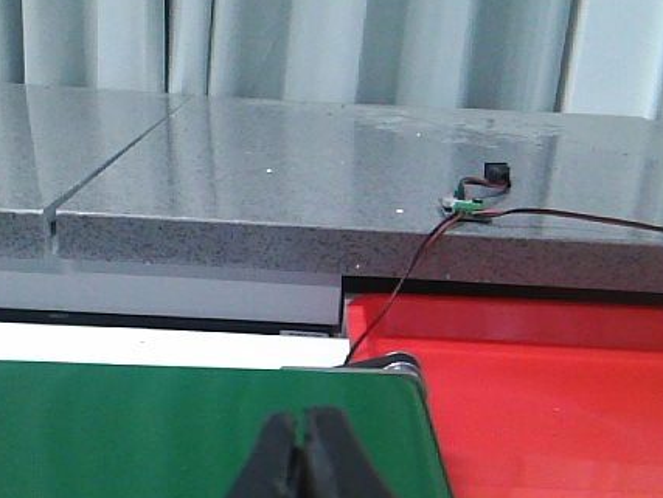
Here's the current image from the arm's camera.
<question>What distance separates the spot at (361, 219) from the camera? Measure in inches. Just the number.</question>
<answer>23</answer>
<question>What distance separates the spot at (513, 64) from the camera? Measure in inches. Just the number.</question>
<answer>49</answer>
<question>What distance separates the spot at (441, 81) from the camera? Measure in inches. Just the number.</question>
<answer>49</answer>
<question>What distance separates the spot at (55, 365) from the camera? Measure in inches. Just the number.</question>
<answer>16</answer>
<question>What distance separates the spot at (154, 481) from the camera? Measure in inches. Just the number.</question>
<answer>12</answer>
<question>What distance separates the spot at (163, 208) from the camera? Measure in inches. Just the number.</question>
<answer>23</answer>
